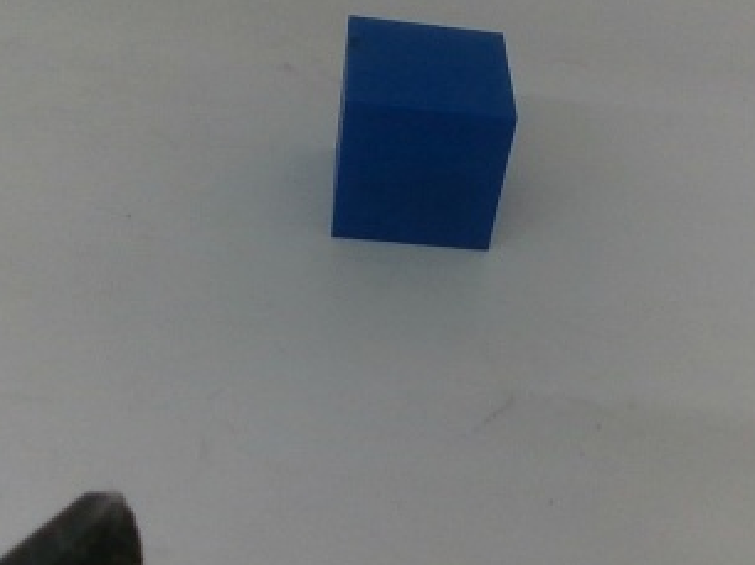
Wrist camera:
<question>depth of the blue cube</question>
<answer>about 330 millimeters</answer>
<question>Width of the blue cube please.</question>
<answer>about 52 millimeters</answer>
